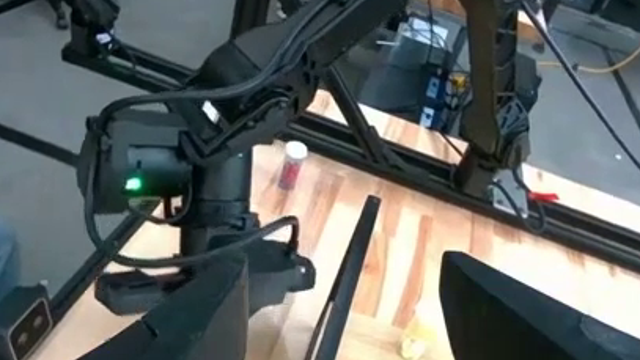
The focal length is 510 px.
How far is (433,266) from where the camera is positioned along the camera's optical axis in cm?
62.2

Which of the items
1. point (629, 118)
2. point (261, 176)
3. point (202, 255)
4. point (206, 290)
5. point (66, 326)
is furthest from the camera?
point (629, 118)

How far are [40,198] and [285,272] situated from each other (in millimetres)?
1531

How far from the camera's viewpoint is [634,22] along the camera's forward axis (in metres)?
3.913

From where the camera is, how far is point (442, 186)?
72.8cm

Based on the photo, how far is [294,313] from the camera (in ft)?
1.696

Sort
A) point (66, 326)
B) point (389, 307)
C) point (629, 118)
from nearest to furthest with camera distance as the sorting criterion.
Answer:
point (66, 326), point (389, 307), point (629, 118)

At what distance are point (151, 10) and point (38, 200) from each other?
56.89 inches

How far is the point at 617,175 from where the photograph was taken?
2589mm

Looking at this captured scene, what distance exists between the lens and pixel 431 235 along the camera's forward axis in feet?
2.187

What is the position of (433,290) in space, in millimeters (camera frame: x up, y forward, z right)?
(-127, 592, 130)

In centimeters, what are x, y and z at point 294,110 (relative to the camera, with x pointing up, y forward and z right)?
(5.3, 39.2, -2.0)

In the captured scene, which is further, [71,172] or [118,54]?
[71,172]

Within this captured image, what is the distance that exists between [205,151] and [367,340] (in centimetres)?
22.9

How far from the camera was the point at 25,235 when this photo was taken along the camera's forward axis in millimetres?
1505

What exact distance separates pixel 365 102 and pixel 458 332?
7.009 feet

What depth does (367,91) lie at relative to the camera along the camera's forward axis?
90.16 inches

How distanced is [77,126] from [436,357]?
184.2cm

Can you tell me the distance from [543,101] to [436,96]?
1.171m

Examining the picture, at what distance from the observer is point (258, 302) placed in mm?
372

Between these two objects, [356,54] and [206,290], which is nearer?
[206,290]

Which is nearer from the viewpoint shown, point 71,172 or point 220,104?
point 220,104

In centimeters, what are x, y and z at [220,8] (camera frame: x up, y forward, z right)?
(97.8, 292.9, -56.8)
